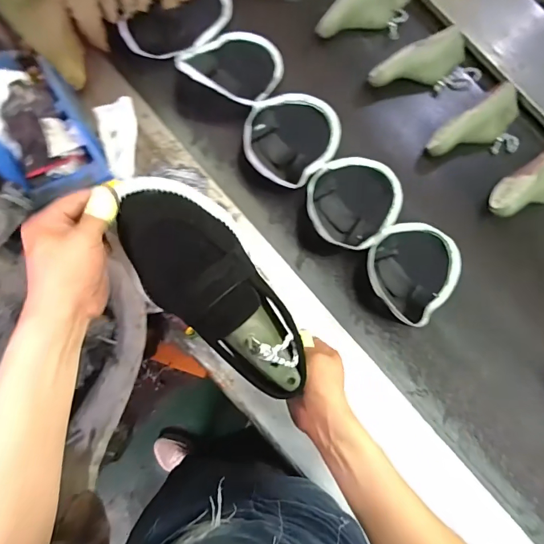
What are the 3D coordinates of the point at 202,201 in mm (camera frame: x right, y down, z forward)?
(-73, -74, 416)

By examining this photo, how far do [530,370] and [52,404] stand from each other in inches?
33.10

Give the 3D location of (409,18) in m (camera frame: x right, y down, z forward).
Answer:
(0.321, -0.591, 0.917)

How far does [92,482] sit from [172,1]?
35.62 inches

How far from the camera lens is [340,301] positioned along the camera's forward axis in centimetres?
78.6

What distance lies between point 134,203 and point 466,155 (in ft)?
2.575

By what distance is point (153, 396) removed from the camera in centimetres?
131.0

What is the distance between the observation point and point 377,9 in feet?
2.825

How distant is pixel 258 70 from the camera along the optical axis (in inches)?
33.11

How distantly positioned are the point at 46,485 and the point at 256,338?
20.5 cm

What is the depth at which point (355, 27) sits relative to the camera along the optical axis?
86.4cm

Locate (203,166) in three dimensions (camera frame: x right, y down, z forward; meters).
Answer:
(-0.141, -0.218, 0.812)

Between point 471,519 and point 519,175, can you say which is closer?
point 471,519

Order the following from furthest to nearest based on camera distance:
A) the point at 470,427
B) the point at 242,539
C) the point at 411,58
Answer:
the point at 411,58 > the point at 470,427 > the point at 242,539

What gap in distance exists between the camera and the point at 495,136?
0.853 m

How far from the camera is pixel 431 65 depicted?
87.4cm

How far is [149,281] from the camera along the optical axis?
395 millimetres

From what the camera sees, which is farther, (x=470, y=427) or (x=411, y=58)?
(x=411, y=58)

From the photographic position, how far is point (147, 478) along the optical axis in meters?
1.268

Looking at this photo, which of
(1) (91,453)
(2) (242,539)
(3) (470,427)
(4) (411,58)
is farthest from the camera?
(4) (411,58)

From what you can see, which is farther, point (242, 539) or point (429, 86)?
point (429, 86)

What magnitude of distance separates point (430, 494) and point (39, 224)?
29.60 inches

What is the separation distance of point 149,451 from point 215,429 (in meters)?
0.225
